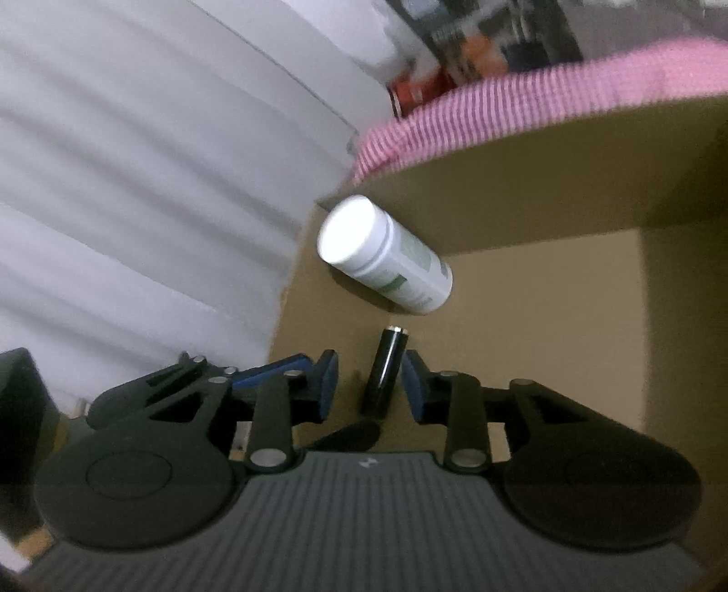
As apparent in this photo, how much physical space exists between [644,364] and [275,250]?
45.28 inches

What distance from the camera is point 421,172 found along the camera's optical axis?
22.5 cm

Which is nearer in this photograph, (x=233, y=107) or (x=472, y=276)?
(x=472, y=276)

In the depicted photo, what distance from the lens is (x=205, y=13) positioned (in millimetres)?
871

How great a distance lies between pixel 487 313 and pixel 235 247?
97.7 cm

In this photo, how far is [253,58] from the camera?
3.420ft

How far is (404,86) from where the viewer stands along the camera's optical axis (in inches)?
44.42

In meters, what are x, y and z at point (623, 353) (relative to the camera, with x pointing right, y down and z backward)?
(0.174, 0.049, -0.182)

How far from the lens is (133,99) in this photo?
751 millimetres

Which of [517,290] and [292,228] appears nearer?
[517,290]

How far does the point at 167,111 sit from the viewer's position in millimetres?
843

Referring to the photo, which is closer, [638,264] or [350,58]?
[638,264]

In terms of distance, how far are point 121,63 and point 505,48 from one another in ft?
3.891

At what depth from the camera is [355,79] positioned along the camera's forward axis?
3.745 ft

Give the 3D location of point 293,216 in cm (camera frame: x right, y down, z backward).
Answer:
(-28.2, -24.4, -121.7)

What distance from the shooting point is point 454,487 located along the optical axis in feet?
0.161

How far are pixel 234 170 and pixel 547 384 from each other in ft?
3.631

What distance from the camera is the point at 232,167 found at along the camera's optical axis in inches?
40.63

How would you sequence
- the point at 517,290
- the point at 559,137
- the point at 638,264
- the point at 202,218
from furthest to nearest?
1. the point at 202,218
2. the point at 517,290
3. the point at 638,264
4. the point at 559,137

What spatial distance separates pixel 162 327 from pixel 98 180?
0.486 m

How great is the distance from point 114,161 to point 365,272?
96.5 cm

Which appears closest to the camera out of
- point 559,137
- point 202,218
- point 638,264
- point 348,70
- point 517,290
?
point 559,137

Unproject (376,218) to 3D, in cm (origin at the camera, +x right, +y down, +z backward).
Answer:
(0.5, -4.5, -23.6)
